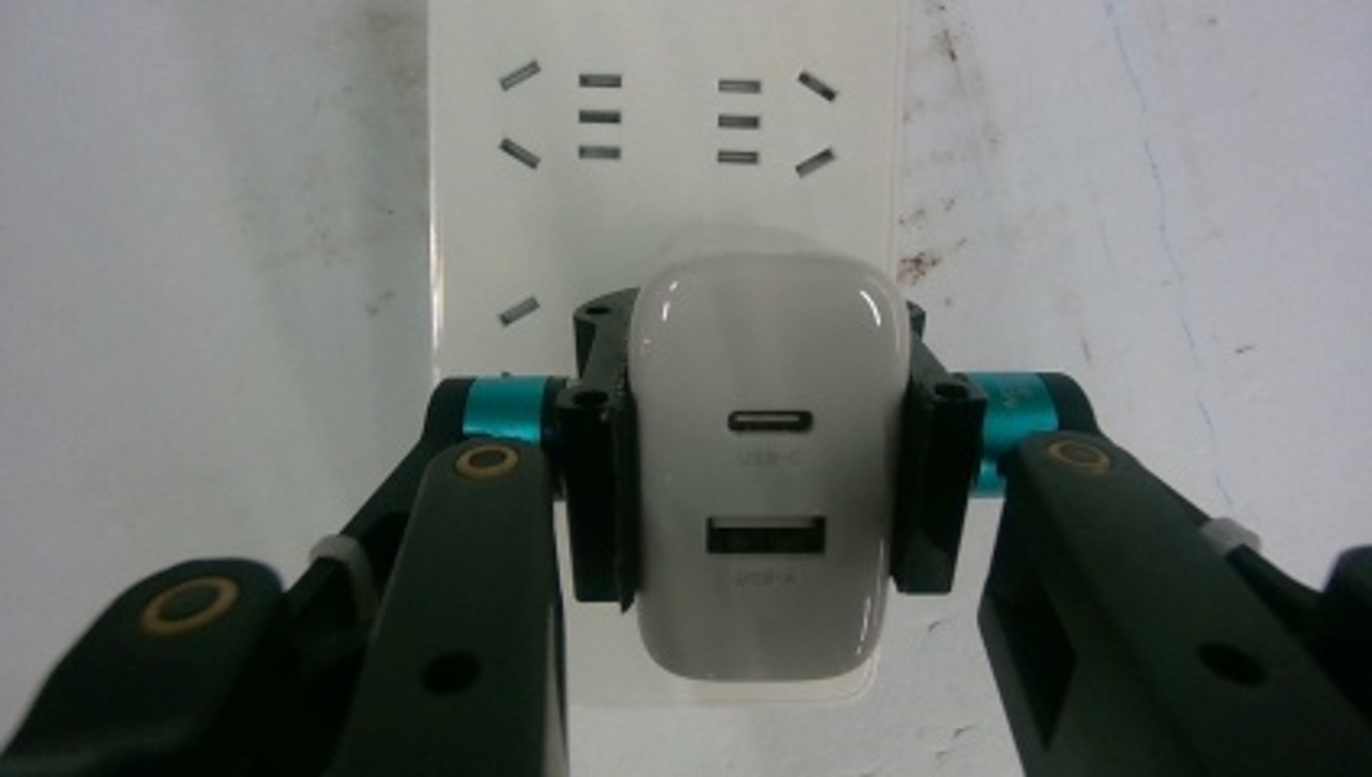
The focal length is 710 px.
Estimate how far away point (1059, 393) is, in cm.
8.9
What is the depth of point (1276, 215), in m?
0.165
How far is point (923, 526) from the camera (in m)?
0.089
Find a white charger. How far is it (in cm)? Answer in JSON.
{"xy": [768, 487], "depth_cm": 9.1}
